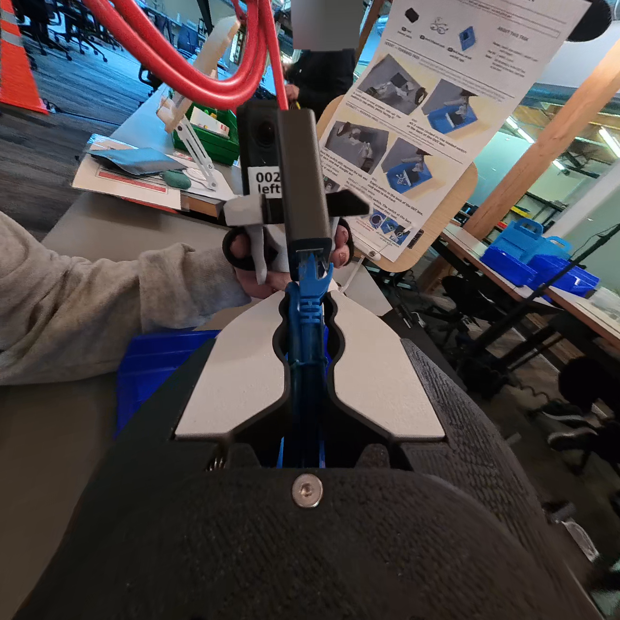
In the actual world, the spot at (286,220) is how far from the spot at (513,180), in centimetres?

Best guess: 305.5cm.

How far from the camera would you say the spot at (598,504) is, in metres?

The depth is 1.596m.

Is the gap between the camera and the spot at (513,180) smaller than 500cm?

yes

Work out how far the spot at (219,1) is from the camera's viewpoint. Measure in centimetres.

Approximately 439.0cm.

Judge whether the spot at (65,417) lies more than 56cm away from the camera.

no

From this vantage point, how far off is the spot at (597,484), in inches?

I'd say 68.6in.

